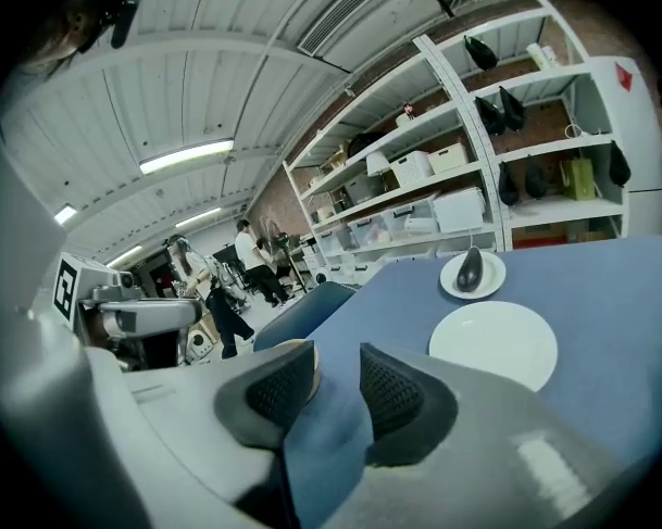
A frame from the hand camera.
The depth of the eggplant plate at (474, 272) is 0.21 m.
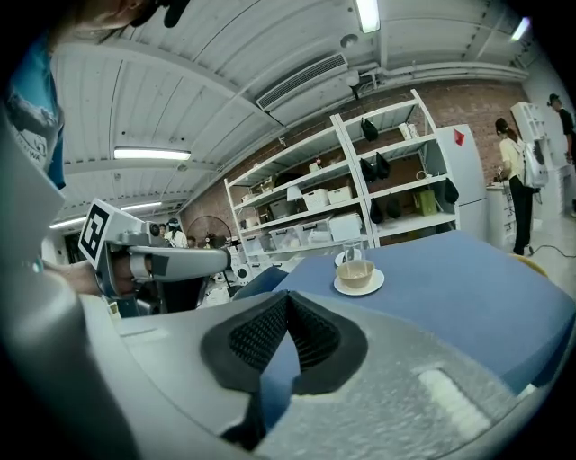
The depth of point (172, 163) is 2.05 m.
